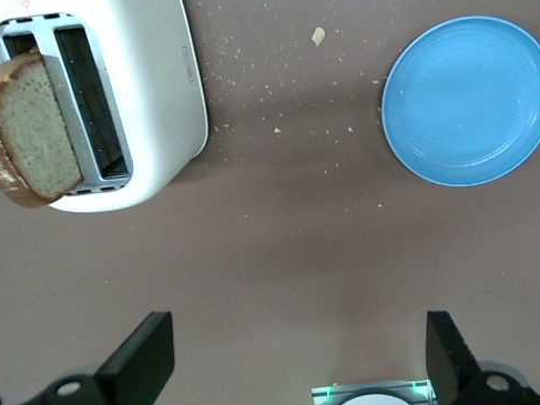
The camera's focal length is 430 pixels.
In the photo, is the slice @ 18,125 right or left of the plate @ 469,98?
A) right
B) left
B)

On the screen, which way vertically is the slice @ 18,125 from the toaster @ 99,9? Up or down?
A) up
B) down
B)

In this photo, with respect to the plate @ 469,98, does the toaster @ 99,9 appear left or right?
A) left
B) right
A)

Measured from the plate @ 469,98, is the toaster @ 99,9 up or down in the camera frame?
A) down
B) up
B)

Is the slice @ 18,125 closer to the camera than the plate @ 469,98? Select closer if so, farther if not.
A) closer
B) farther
A)

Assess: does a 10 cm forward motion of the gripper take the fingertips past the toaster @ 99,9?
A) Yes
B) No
B)

